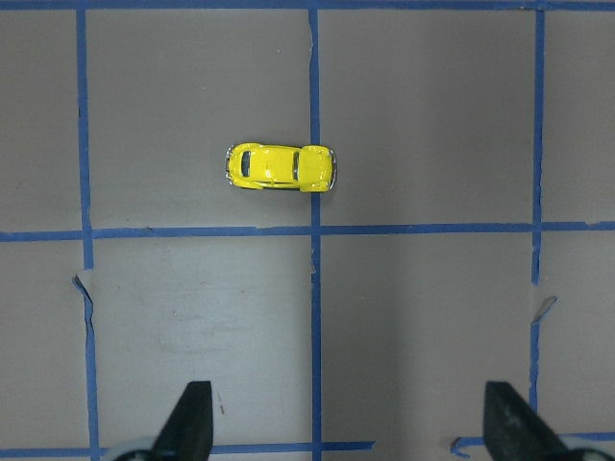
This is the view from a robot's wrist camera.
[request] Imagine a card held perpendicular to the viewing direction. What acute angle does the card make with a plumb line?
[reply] approximately 86 deg
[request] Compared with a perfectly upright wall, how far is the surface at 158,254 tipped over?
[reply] approximately 90 deg
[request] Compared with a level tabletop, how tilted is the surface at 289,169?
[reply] approximately 9 deg
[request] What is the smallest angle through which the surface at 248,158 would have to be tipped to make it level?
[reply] approximately 19 deg
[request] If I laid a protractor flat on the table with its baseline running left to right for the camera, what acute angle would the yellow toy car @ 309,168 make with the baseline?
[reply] approximately 2 deg
